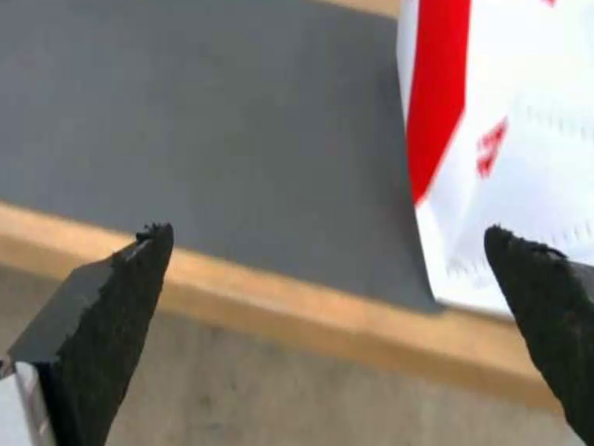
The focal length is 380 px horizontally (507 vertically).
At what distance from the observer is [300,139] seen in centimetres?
32.8

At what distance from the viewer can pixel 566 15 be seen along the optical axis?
16.0cm

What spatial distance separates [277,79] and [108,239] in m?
0.22

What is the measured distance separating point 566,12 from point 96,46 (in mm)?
379

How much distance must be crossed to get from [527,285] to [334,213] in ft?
0.59

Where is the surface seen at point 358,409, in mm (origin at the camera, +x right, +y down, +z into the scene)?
(176, 401, 1081)

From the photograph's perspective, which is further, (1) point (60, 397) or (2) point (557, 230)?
(2) point (557, 230)

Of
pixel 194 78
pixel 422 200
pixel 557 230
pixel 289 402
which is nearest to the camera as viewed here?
pixel 557 230

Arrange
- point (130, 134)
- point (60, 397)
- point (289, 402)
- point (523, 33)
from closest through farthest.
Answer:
point (60, 397), point (523, 33), point (130, 134), point (289, 402)

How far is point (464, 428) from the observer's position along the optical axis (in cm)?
110.3

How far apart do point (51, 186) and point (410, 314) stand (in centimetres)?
23.8

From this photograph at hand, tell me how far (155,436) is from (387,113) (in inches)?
33.72

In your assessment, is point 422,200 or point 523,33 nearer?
point 523,33

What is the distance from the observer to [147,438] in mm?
930

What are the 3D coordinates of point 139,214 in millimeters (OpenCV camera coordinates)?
(-101, -4, 246)

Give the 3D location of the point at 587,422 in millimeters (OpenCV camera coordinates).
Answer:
(65, 34, 84)

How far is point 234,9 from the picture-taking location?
0.49m

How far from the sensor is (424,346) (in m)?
0.23

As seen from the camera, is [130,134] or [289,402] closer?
[130,134]

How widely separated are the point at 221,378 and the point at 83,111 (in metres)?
0.85

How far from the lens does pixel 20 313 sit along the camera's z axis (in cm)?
107.1

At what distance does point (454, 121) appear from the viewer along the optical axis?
8.18 inches

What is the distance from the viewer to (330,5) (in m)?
0.56
